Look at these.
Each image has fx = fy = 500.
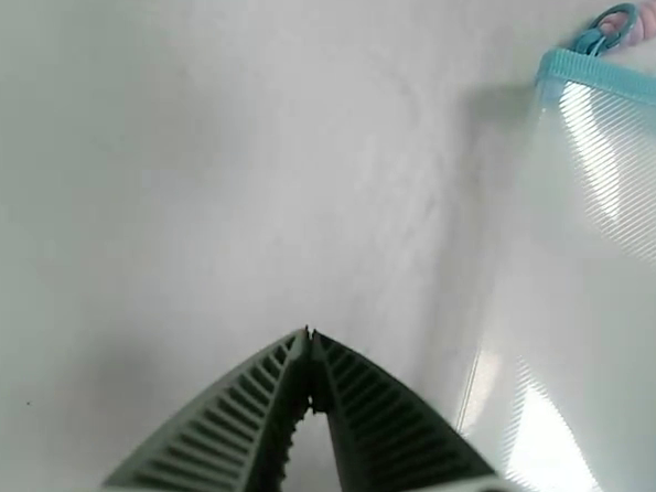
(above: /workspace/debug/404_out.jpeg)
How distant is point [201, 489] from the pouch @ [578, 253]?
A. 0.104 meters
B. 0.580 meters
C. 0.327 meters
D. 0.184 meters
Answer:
D. 0.184 meters
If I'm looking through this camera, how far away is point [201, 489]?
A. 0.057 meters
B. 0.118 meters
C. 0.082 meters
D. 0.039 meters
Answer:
C. 0.082 meters
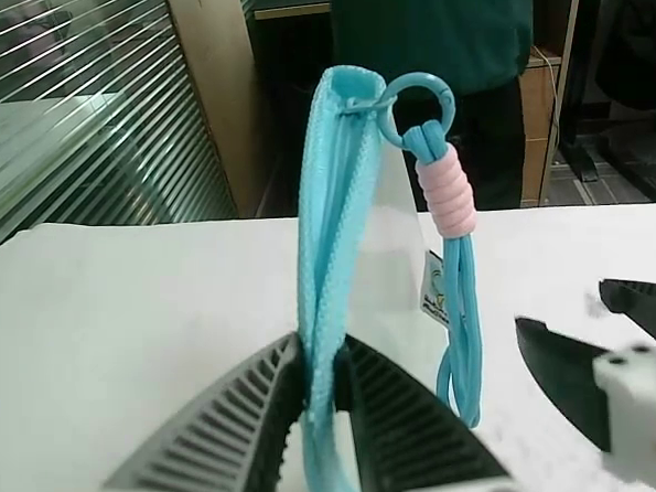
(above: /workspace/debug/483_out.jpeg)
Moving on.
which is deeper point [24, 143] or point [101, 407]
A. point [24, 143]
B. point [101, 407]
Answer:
A. point [24, 143]
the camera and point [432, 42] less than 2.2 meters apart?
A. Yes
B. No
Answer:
A. Yes
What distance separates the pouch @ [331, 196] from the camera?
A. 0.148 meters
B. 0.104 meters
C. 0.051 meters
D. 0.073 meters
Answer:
A. 0.148 meters
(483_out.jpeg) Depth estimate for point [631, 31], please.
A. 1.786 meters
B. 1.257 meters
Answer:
A. 1.786 meters
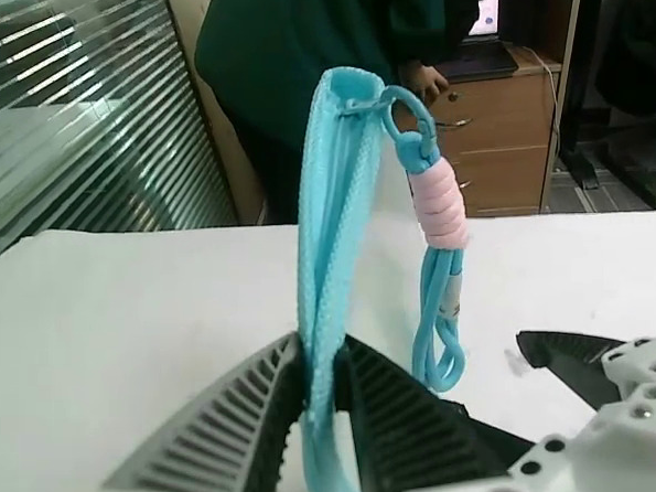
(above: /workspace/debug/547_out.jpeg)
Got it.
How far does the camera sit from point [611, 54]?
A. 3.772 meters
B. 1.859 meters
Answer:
B. 1.859 meters
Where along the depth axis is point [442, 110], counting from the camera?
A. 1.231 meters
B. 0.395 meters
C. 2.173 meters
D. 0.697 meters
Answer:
A. 1.231 meters
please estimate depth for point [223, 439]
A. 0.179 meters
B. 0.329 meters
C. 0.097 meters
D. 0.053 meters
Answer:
C. 0.097 meters
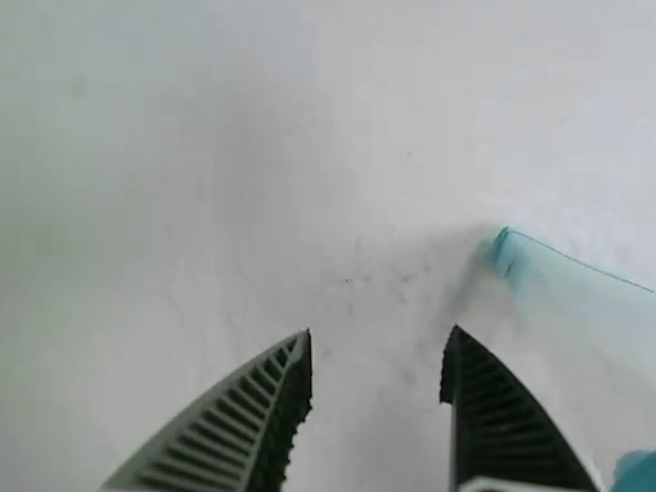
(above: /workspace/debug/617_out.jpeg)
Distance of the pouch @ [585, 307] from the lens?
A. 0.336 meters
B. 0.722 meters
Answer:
A. 0.336 meters
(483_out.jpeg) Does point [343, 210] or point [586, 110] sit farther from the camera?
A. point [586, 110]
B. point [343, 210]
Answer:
A. point [586, 110]
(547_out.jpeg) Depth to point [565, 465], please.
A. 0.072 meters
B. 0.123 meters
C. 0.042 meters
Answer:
B. 0.123 meters
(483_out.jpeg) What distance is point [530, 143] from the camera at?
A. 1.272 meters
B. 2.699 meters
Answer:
A. 1.272 meters
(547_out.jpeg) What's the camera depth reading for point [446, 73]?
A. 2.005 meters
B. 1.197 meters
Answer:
B. 1.197 meters
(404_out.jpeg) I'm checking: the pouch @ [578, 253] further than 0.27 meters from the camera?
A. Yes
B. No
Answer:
B. No
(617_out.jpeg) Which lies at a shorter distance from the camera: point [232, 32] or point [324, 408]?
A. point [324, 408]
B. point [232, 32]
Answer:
A. point [324, 408]
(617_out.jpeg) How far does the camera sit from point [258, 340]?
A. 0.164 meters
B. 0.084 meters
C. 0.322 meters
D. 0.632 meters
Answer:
C. 0.322 meters
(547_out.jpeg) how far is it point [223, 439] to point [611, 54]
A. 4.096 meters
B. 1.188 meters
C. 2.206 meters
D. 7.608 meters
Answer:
C. 2.206 meters
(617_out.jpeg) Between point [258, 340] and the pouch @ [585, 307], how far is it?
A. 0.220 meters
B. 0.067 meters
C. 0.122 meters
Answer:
A. 0.220 meters
